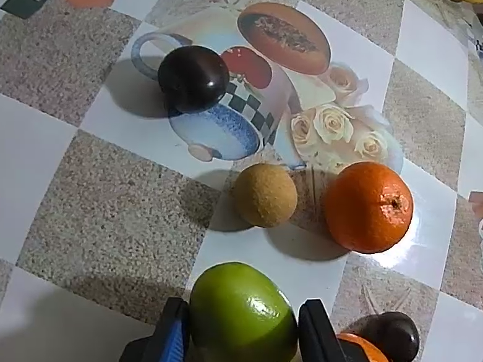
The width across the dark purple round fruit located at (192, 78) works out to 2.8 centimeters.
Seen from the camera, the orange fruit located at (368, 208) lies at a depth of 14.5 centimeters.
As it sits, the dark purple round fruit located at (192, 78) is 2.2 centimeters tall.
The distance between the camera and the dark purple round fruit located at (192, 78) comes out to 14.2 centimeters.
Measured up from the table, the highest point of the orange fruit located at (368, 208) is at 3.2 centimeters.
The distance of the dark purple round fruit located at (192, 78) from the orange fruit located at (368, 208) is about 8.6 centimeters.
